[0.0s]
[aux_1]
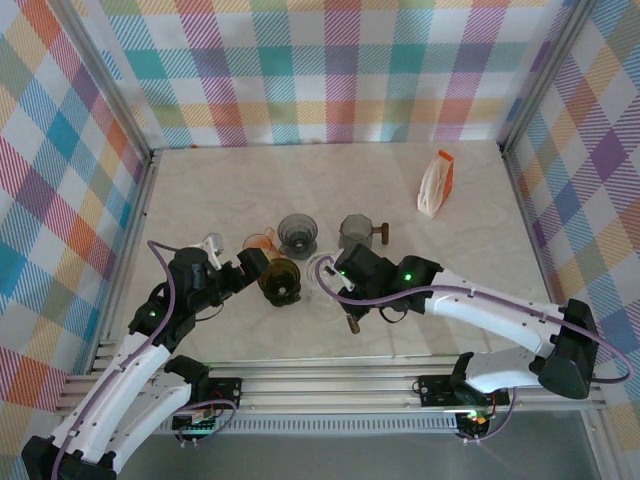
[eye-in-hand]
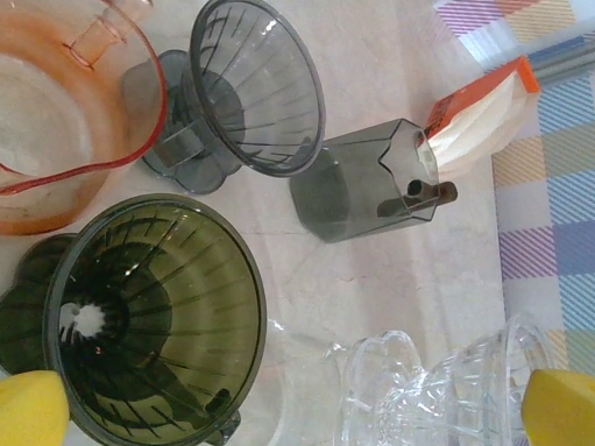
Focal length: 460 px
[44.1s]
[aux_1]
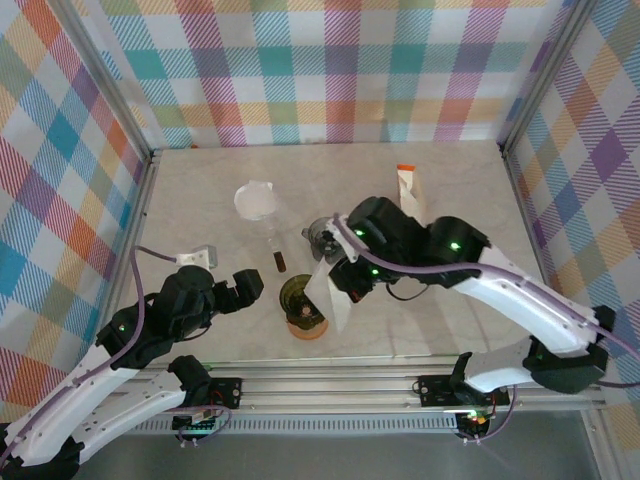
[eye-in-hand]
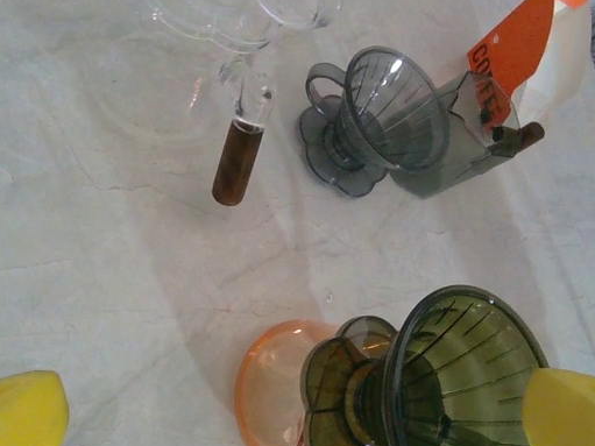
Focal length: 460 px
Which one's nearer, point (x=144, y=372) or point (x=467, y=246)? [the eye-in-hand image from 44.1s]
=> Point (x=144, y=372) is closer to the camera.
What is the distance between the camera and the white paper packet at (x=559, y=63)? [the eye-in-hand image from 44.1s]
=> Estimated at 485 millimetres.
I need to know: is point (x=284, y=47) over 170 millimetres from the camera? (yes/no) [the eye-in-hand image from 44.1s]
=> yes
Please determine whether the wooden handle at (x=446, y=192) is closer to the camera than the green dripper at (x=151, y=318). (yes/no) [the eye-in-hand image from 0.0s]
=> no
